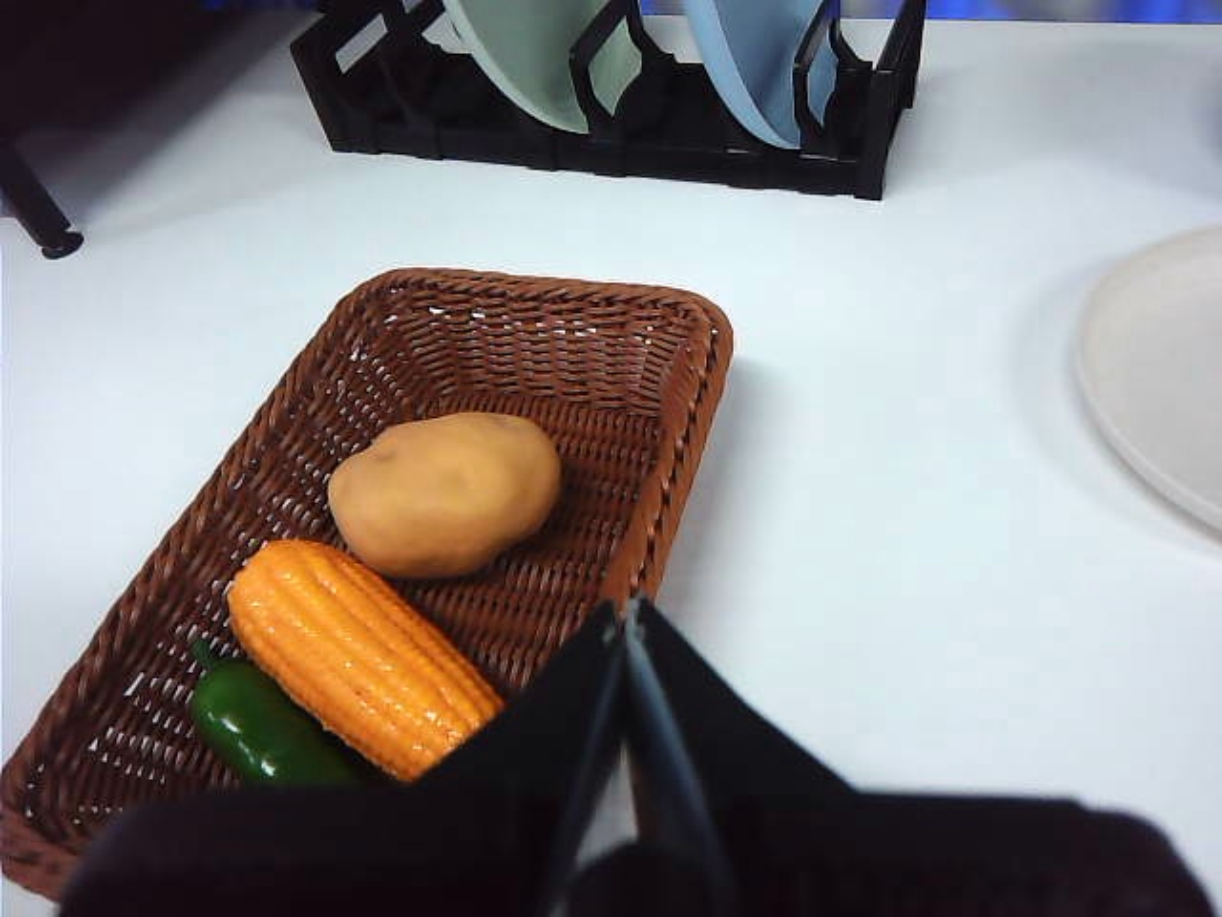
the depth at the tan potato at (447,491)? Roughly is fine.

33 centimeters

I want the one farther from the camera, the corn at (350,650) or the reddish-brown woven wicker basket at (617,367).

the reddish-brown woven wicker basket

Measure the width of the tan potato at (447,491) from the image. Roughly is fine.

6 centimeters

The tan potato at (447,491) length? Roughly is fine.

9 centimeters

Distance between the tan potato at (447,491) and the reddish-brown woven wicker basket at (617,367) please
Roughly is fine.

12 centimeters

